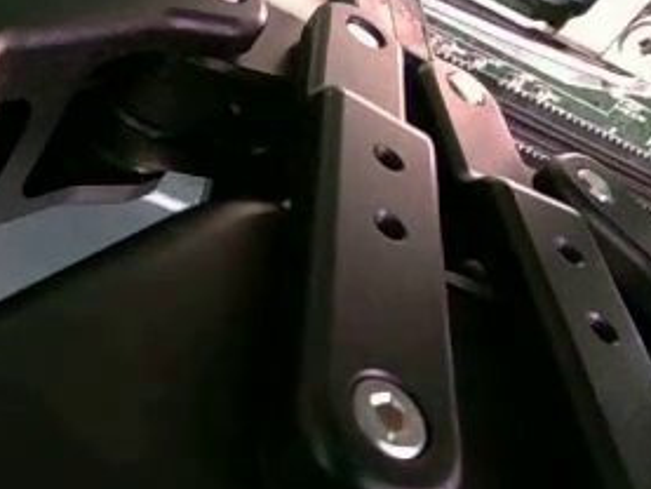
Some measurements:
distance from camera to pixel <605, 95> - 17.0 centimeters
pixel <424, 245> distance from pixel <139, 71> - 4.3 centimeters
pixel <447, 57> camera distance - 16.3 centimeters
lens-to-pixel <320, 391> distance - 7.0 centimeters
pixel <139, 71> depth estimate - 11.0 centimeters
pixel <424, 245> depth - 9.0 centimeters
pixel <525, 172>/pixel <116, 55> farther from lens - pixel <525, 172>
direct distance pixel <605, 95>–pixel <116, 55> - 10.1 centimeters
